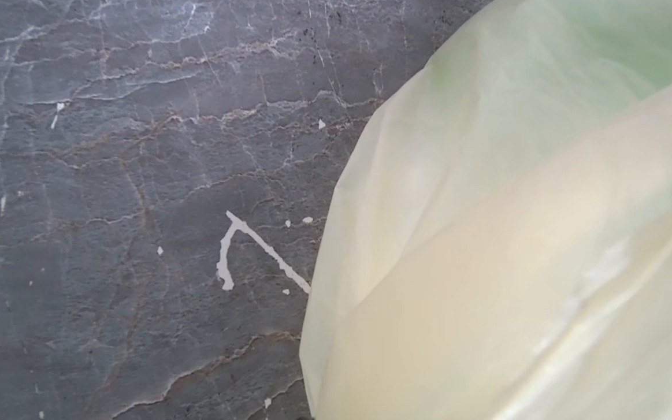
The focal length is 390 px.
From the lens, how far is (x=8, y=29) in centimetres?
13.8

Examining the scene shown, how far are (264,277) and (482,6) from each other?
0.146 meters

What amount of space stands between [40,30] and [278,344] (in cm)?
13.2

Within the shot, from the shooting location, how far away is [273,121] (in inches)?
5.91

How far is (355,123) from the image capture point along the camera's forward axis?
0.512 feet

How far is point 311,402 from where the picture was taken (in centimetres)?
13.4

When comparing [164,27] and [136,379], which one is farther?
[164,27]

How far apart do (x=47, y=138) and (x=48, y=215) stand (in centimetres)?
2.5

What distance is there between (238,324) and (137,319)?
0.033 metres

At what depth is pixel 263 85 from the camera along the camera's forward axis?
0.152 m

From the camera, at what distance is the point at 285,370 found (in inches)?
5.34

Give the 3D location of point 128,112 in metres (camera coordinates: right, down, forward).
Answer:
(-0.074, -0.032, 0.140)

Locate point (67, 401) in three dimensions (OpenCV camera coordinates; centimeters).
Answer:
(-8.5, 5.7, 12.2)

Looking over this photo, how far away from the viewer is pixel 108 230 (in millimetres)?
132

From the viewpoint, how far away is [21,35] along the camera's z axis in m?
0.138

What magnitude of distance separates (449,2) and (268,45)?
8.2 centimetres

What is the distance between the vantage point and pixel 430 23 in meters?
0.170

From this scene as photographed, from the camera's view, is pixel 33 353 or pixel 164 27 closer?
pixel 33 353

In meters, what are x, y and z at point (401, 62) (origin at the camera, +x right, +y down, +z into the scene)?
(0.027, -0.057, 0.164)

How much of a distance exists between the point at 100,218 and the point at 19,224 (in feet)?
0.079

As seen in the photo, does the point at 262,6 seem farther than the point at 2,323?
Yes
